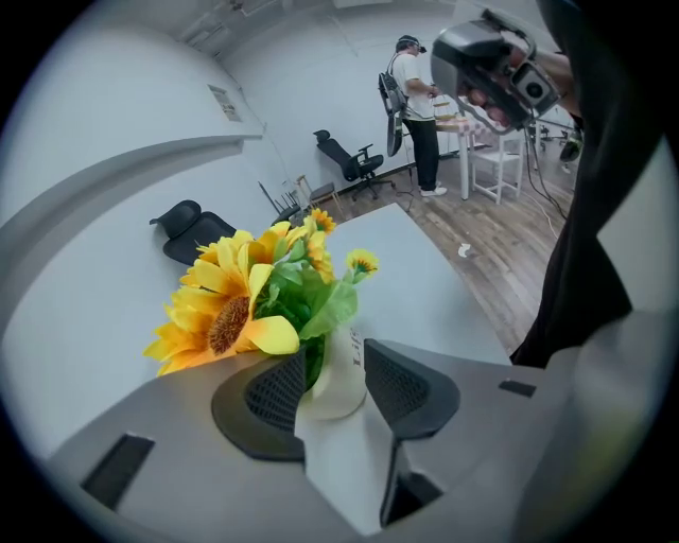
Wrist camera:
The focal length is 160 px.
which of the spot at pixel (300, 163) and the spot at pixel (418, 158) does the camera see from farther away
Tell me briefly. Probably the spot at pixel (300, 163).
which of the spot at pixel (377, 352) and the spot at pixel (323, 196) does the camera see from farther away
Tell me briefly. Probably the spot at pixel (323, 196).
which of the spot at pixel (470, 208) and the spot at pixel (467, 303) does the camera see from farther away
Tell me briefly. Probably the spot at pixel (470, 208).
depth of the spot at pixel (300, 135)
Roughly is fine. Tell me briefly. 6 feet or so.
